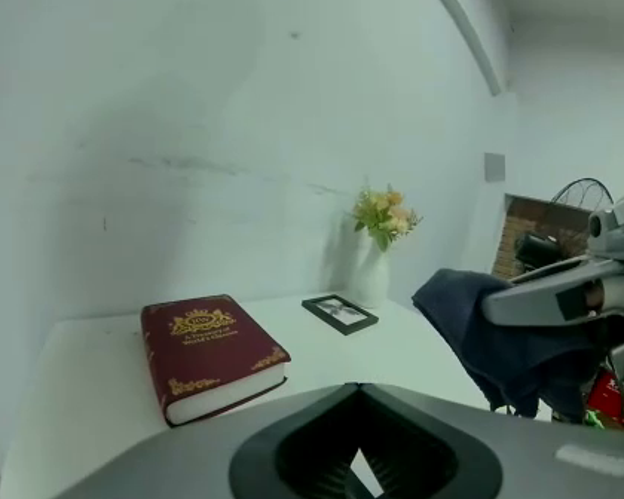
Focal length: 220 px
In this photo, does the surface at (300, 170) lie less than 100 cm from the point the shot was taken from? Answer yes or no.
yes
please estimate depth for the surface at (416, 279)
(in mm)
approximately 980 mm
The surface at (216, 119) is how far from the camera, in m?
approximately 0.395 m
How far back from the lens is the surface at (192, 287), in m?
approximately 0.435 m
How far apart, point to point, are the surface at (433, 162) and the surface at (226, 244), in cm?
approximately 85.2 cm
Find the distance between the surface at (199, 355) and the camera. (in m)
approximately 0.244 m
